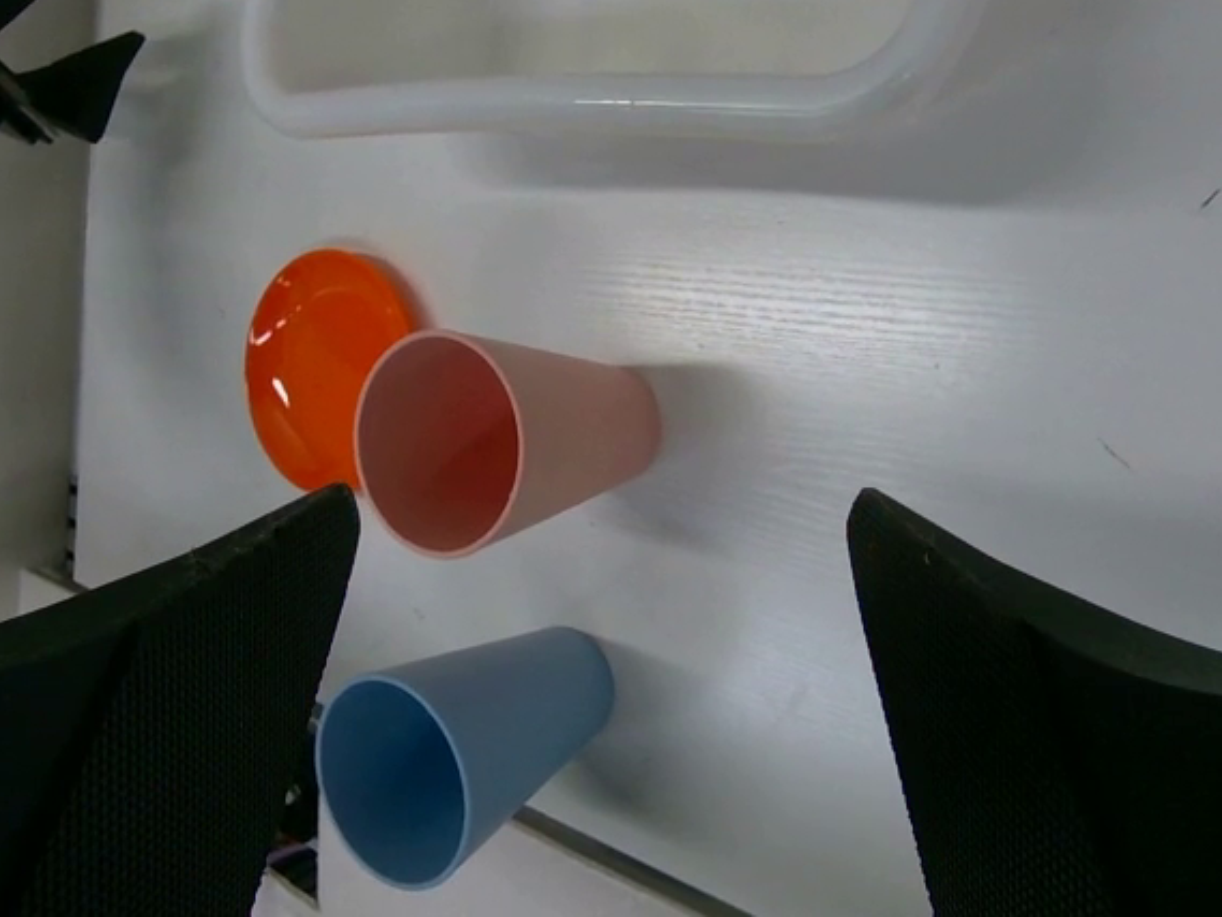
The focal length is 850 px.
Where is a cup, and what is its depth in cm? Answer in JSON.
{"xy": [464, 722], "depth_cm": 33.0}
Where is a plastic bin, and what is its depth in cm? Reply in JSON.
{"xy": [797, 13], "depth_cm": 37.1}
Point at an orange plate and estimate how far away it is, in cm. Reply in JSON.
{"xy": [329, 314], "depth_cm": 52.2}
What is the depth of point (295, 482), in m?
0.531
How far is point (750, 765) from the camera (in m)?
0.394
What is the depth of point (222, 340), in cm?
58.9
